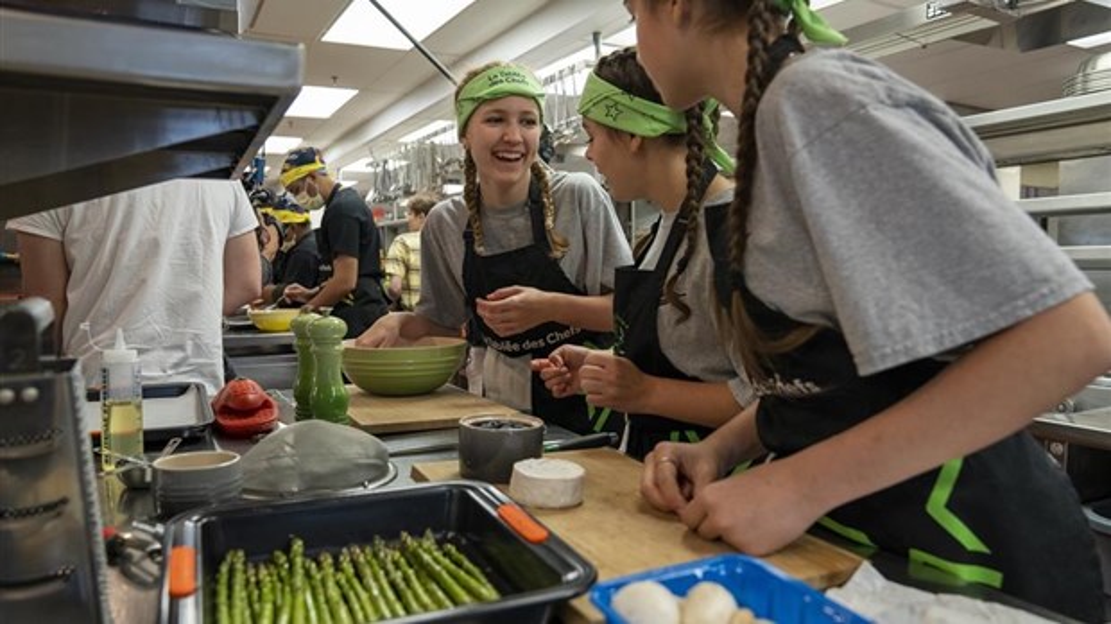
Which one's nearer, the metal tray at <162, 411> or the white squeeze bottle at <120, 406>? The white squeeze bottle.
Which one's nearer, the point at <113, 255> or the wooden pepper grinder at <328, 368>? The wooden pepper grinder at <328, 368>.
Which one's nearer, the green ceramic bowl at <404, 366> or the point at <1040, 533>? The point at <1040, 533>.
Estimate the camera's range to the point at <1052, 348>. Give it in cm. About 112.2 cm.
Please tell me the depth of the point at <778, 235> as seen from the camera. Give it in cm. About 126.0 cm.
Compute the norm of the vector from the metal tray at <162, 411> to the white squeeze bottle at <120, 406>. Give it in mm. About 370 mm.
